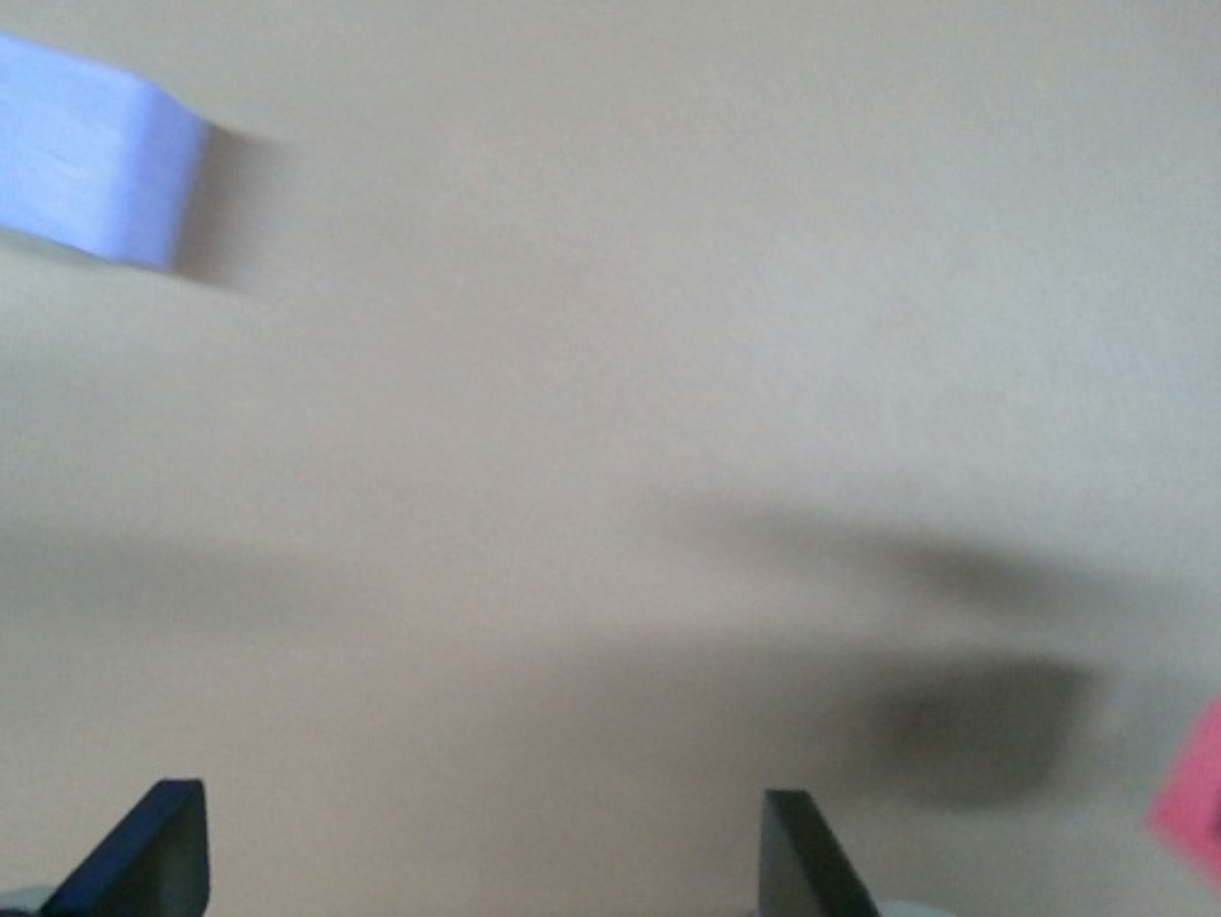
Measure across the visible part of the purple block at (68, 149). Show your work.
Actual size: about 6.2 cm
Endpoints: (42, 236), (95, 62)
Apparent size = sqrt((95 - 42)^2 + (236 - 62)^2) = 182 px
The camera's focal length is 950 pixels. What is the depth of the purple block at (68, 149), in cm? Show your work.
Distance = focal length * actual size / apparent size = 950 * 6.2 / 182 = 32.4 cm
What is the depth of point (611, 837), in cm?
43.3
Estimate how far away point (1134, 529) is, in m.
0.431
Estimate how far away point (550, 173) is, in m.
0.391
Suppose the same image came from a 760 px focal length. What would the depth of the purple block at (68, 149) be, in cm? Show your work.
Distance = focal length * actual size / apparent size = 760 * 6.2 / 182 = 25.9 cm
